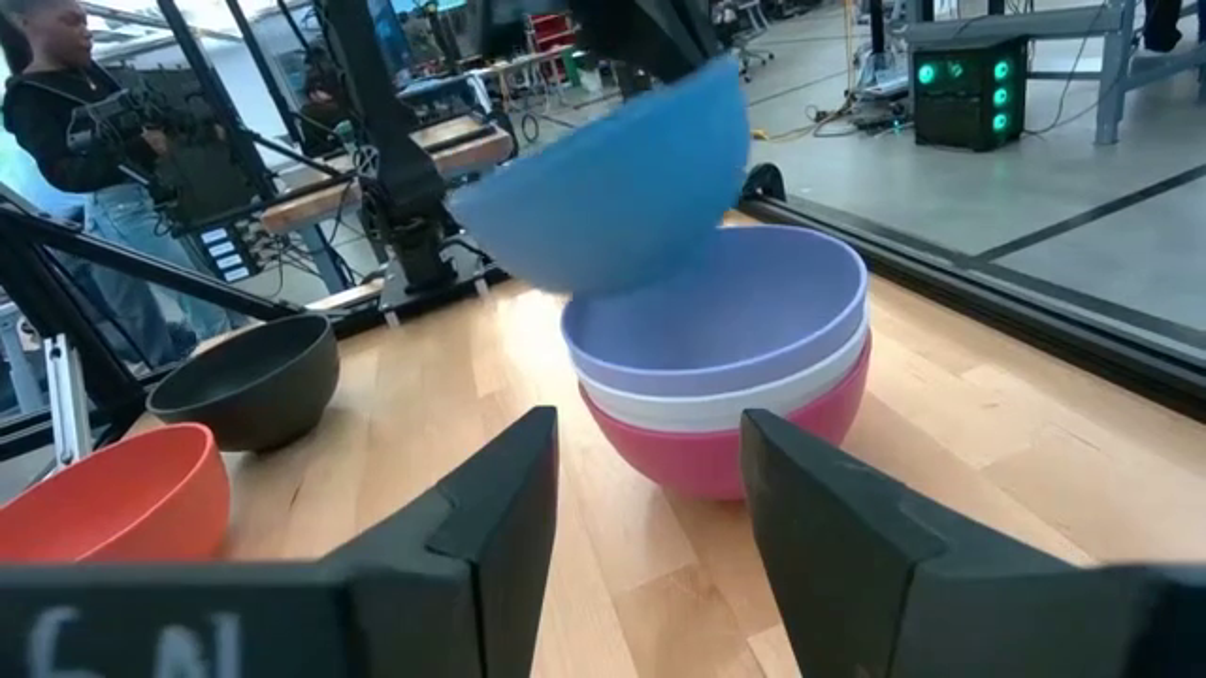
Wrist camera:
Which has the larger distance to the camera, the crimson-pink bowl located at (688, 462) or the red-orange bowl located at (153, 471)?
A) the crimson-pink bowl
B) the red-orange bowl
B) the red-orange bowl
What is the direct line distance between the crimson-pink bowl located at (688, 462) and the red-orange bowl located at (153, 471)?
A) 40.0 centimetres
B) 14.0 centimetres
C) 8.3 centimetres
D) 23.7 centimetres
A) 40.0 centimetres
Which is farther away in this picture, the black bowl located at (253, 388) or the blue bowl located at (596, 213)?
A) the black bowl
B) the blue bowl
A) the black bowl
